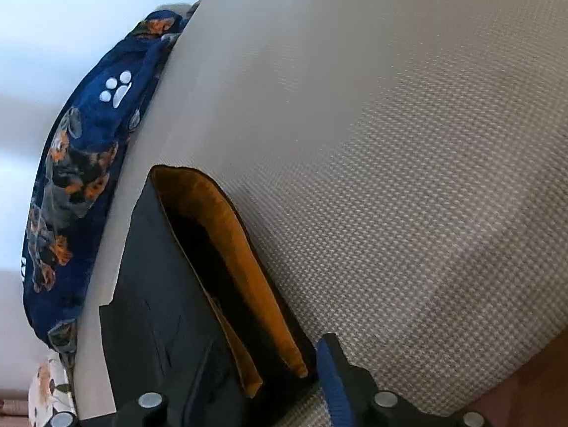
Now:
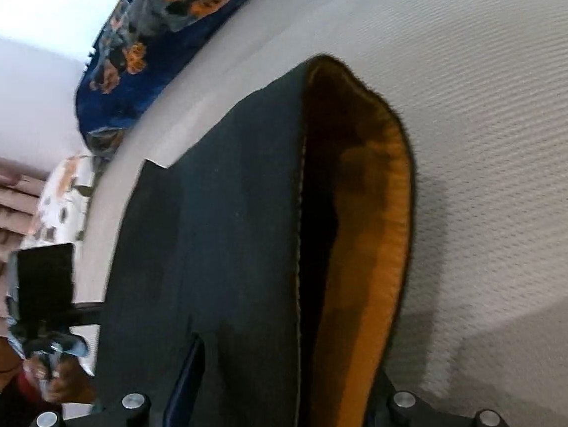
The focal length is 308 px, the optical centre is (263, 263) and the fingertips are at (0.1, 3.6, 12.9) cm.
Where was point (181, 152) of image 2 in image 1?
[117, 278]
